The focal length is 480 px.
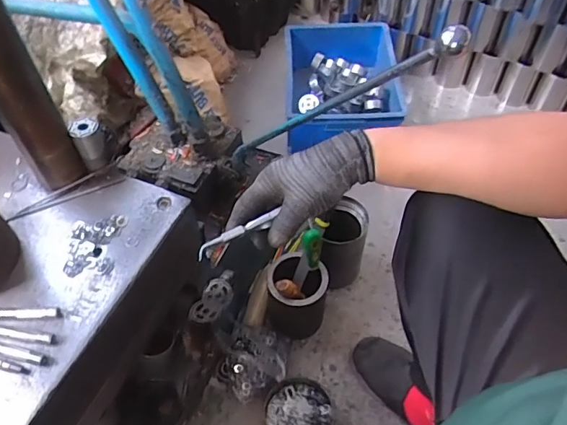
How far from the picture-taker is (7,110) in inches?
21.56

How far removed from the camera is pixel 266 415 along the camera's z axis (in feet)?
2.842

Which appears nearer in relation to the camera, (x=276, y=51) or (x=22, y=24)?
(x=22, y=24)

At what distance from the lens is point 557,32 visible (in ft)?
3.894

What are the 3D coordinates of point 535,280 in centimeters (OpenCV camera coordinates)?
(25.1, 6.8, 48.8)

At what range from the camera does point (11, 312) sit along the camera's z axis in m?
0.524

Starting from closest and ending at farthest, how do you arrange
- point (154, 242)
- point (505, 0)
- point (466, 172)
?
1. point (466, 172)
2. point (154, 242)
3. point (505, 0)

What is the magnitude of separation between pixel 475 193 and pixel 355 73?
0.875m

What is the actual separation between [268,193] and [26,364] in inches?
12.16

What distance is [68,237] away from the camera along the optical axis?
23.38 inches

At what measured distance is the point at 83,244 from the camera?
1.923ft

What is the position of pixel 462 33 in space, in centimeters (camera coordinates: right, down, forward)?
(15.4, -15.4, 42.3)

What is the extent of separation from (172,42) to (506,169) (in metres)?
0.981

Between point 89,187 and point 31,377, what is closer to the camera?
point 31,377

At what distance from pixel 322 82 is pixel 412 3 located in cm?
35.9

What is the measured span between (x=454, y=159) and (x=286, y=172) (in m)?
0.167

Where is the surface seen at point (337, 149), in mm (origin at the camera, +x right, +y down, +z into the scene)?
(56, -65, 505)

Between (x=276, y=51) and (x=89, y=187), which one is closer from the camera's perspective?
(x=89, y=187)

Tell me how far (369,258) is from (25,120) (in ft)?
2.482

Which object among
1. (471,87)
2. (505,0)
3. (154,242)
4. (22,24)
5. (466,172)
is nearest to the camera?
(466,172)

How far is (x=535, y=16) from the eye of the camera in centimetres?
118.4

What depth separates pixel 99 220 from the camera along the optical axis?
0.611 meters

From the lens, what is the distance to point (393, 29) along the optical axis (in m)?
1.434
